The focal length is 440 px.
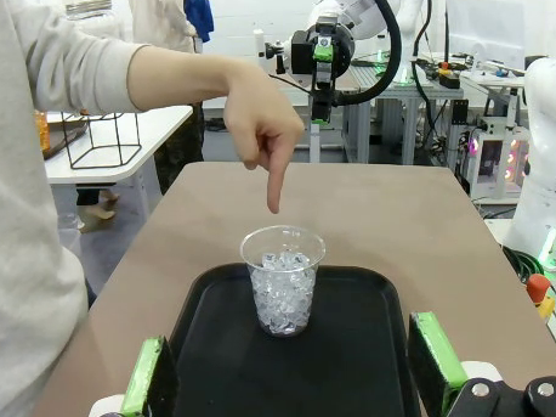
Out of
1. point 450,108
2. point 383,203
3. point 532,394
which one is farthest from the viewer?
point 450,108

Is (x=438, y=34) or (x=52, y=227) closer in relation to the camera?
(x=52, y=227)

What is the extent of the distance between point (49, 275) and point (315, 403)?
13.03 inches

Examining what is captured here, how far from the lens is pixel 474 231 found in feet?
2.297

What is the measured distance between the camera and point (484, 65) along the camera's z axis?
2401 mm

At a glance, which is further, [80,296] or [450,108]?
[450,108]

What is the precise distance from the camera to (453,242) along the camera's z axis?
26.44 inches

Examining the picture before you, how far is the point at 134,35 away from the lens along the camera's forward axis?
2.126 m

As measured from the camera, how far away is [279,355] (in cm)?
47.0

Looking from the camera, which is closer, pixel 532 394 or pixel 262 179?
pixel 532 394

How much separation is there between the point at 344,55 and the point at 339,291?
0.340 meters

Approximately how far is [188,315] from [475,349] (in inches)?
13.67

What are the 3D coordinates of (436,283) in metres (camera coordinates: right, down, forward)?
(0.221, 0.105, 0.580)

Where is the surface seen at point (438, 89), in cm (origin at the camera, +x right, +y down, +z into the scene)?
(89.6, -66.7, 227.9)

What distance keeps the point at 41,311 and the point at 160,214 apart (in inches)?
13.39

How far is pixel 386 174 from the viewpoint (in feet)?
2.964

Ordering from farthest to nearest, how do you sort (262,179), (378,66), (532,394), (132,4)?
(378,66) > (132,4) > (262,179) > (532,394)

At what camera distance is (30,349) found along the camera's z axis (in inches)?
16.37

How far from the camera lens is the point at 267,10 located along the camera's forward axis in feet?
12.329

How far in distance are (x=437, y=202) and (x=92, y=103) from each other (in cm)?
61.7

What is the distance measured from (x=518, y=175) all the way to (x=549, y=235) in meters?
2.143

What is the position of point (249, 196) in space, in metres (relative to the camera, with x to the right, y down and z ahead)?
(-0.053, -0.023, 0.817)

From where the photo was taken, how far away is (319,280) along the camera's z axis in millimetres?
591
